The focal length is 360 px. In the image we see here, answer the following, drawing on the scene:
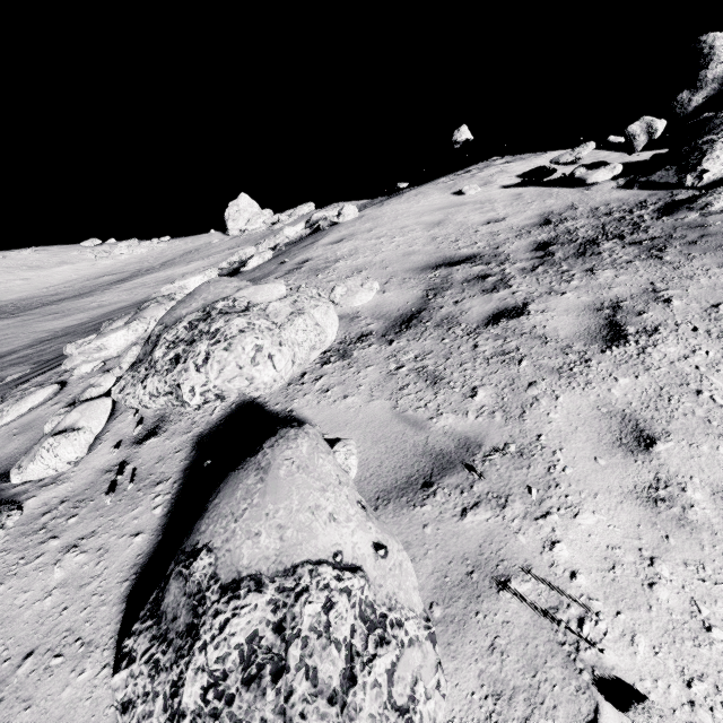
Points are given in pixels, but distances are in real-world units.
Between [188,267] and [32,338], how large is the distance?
32.7 feet

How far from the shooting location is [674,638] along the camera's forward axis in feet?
4.77

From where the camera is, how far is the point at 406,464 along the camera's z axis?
2.53 meters

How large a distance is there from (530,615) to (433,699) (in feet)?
1.82

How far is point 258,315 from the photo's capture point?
332 centimetres

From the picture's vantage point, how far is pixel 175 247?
103ft

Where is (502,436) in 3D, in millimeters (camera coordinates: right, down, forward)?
(990, 529, 2545)

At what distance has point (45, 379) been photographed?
5.62m

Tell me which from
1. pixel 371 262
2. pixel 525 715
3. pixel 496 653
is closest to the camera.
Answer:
pixel 525 715

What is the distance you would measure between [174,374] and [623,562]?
3.24m

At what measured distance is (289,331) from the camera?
3129mm

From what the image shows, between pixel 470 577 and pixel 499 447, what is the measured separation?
0.92 metres

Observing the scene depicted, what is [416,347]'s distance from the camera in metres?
3.92

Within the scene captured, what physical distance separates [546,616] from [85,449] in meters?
3.87

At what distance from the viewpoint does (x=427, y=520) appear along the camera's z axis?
212cm

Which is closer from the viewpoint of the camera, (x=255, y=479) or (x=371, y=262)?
(x=255, y=479)

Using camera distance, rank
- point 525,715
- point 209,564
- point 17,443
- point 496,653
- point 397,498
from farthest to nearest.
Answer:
point 17,443
point 397,498
point 209,564
point 496,653
point 525,715

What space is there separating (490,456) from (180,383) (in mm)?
2453

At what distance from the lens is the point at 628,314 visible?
3547 mm

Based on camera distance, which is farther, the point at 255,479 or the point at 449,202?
the point at 449,202

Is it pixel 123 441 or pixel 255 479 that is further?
pixel 123 441

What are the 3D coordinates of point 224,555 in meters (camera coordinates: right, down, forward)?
(-0.69, 0.97, 1.80)

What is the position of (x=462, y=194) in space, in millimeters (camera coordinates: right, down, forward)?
(2902, -4782, 10375)
